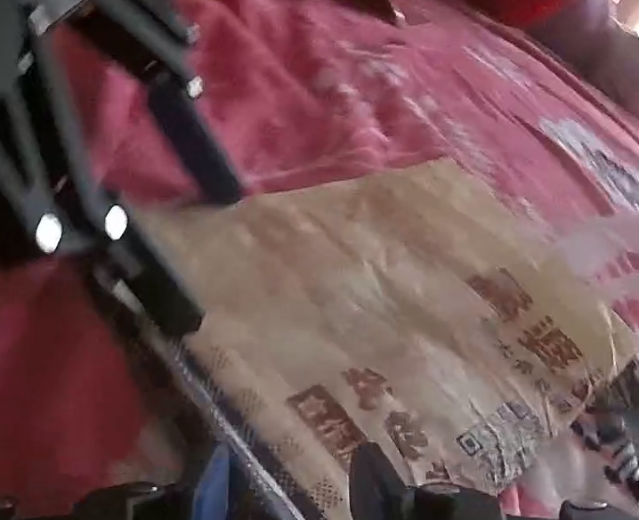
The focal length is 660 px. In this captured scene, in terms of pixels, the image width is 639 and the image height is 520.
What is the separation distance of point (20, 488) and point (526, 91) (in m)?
0.660

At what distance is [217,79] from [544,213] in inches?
9.22

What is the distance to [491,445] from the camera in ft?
0.768

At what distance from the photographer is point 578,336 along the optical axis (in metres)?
0.300

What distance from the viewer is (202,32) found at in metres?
0.376

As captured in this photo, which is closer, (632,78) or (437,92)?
(437,92)

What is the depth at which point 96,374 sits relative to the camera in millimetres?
176

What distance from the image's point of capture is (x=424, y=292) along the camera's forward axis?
0.902 feet

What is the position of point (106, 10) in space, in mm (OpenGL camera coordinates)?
(-70, 85, -204)

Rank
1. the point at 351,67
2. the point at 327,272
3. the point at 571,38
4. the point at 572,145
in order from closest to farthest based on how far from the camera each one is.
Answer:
the point at 327,272
the point at 351,67
the point at 572,145
the point at 571,38

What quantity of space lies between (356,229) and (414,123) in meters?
0.160

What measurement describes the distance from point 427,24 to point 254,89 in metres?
0.353

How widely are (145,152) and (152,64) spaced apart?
50 mm

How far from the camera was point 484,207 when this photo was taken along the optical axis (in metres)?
0.331

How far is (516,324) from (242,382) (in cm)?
14.0

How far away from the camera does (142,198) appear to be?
24.6 cm

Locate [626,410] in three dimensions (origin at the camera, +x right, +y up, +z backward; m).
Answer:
(0.154, -0.072, -0.301)

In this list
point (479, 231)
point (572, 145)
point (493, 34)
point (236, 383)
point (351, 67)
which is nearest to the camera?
point (236, 383)

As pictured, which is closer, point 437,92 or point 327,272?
point 327,272

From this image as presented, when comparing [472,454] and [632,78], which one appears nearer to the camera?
[472,454]

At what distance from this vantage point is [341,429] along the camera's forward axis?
0.685 ft

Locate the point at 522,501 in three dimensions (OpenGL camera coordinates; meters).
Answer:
(0.075, -0.087, -0.223)

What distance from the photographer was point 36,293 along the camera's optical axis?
18.3 cm
